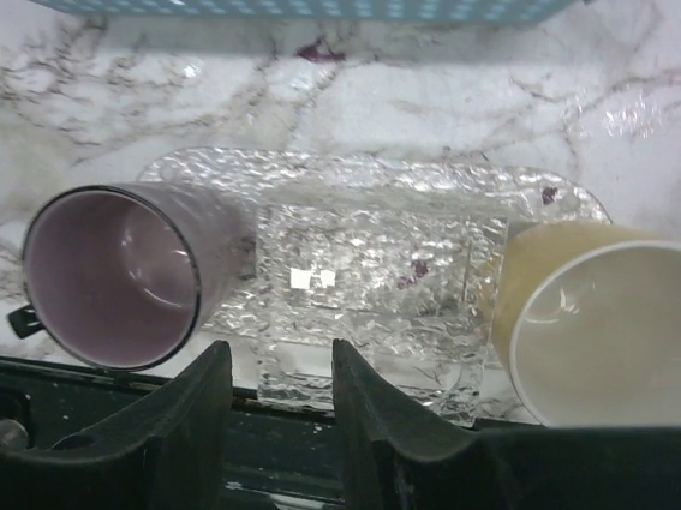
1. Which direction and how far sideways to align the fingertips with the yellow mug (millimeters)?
right by 161 mm
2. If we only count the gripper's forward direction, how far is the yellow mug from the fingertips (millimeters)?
65 mm
